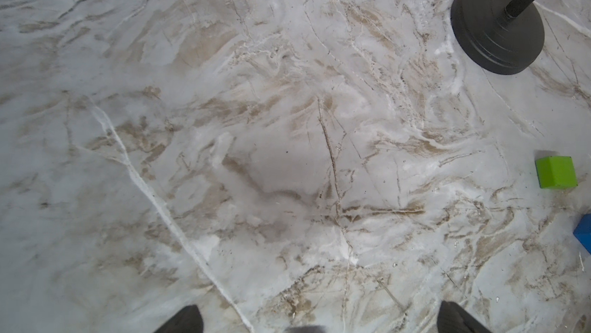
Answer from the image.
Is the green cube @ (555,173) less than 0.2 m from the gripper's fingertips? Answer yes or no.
no
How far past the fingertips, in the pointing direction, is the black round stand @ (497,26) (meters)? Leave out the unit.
0.246
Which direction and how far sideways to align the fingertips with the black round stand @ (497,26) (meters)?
right 0.198
